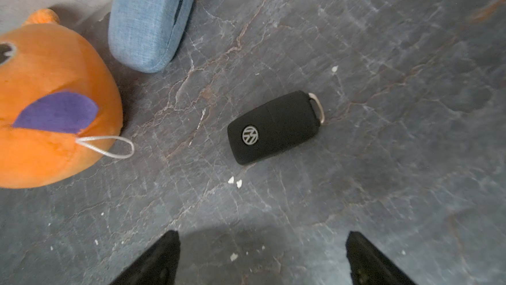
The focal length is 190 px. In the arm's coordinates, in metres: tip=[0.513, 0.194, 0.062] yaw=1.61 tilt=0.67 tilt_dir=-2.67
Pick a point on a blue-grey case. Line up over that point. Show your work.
Blue-grey case: pixel (153, 10)
Spot straight below the gripper: (287, 214)
Gap right in the picture ≈ -0.097 m
Gap up in the picture ≈ 0.144 m
Picture right, in the arm's axes = (cos(yaw), sin(yaw)) = (cos(1.61), sin(1.61)) = (-0.039, 0.999)
Picture up, in the arm's axes = (-sin(yaw), cos(yaw)) = (-0.999, -0.039)
Move = gap right · picture right + gap up · picture up = -0.097 · (-0.039, 0.999) + 0.144 · (-0.999, -0.039) = (-0.140, -0.103) m
Goal = tip + move = (0.513, 0.194) + (-0.140, -0.103) = (0.373, 0.091) m
Distance to move = √((-0.140)² + (-0.103)²) = 0.174 m
Already lined up (within 0.02 m)? 0.174 ≥ 0.02, so no
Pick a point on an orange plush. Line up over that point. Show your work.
Orange plush: pixel (51, 99)
Spot straight below the gripper: (287, 214)
Gap right in the picture ≈ -0.130 m
Gap up in the picture ≈ 0.069 m
Picture right, in the arm's axes = (cos(yaw), sin(yaw)) = (cos(1.61), sin(1.61)) = (-0.039, 0.999)
Picture up, in the arm's axes = (-sin(yaw), cos(yaw)) = (-0.999, -0.039)
Move = gap right · picture right + gap up · picture up = -0.130 · (-0.039, 0.999) + 0.069 · (-0.999, -0.039) = (-0.064, -0.133) m
Goal = tip + move = (0.513, 0.194) + (-0.064, -0.133) = (0.449, 0.061) m
Distance to move = √((-0.064)² + (-0.133)²) = 0.148 m
Already lined up (within 0.02 m)? 0.148 ≥ 0.02, so no
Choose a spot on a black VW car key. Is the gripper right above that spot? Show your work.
Black VW car key: pixel (273, 128)
Spot straight below the gripper: (287, 214)
Gap right in the picture ≈ -0.005 m
Gap up in the picture ≈ 0.056 m
Picture right, in the arm's axes = (cos(yaw), sin(yaw)) = (cos(1.61), sin(1.61)) = (-0.039, 0.999)
Picture up, in the arm's axes = (-sin(yaw), cos(yaw)) = (-0.999, -0.039)
Move = gap right · picture right + gap up · picture up = -0.005 · (-0.039, 0.999) + 0.056 · (-0.999, -0.039) = (-0.056, -0.007) m
Goal = tip + move = (0.513, 0.194) + (-0.056, -0.007) = (0.457, 0.187) m
Distance to move = √((-0.056)² + (-0.007)²) = 0.056 m
Lined up (within 0.02 m)? 0.056 ≥ 0.02, so no
